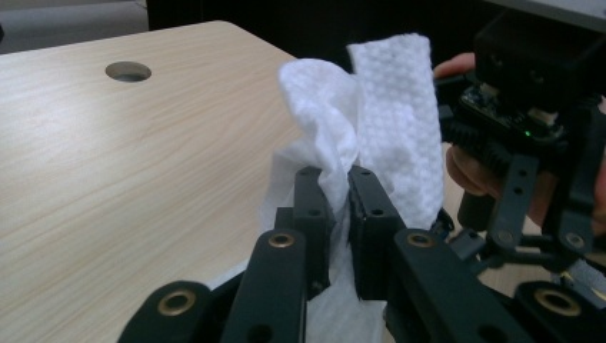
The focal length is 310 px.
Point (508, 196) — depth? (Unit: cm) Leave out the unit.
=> 12.8
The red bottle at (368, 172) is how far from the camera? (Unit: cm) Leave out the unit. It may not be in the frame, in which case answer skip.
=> skip
